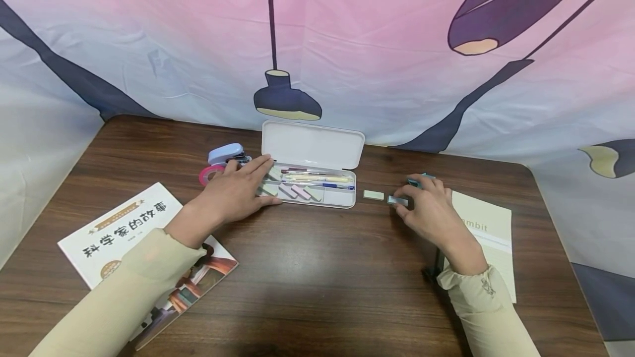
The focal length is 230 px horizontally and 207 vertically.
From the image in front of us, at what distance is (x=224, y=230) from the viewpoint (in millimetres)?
422

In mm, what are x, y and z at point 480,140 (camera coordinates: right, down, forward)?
(312, -84, 468)

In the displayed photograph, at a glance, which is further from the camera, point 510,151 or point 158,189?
point 510,151

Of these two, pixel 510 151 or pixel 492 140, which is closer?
pixel 492 140

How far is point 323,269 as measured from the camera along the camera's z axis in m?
0.411

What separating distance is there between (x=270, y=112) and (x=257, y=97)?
5.8 centimetres

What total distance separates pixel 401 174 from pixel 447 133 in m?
0.136

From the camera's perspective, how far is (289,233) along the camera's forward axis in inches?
17.06

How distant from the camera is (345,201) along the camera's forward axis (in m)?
0.471

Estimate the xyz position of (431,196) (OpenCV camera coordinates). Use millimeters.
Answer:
(176, 35, 385)

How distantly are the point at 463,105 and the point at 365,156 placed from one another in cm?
22.5

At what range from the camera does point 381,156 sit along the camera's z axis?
555 millimetres

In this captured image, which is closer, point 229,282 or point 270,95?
point 270,95

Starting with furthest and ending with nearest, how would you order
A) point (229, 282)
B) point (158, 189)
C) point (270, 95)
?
point (158, 189) > point (229, 282) > point (270, 95)

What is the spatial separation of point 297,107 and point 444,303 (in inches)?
17.84

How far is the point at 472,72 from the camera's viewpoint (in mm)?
301

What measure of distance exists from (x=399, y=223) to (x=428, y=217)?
4.19 inches

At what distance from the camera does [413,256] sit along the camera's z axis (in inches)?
17.52

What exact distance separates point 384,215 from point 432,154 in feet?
0.750

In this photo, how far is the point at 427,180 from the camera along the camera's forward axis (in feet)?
1.397

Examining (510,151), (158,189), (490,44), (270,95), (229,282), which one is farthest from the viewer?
(510,151)

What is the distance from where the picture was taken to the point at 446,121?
0.421 meters

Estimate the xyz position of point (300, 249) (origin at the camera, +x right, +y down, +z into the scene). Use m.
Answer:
(-0.044, 0.144, 0.422)
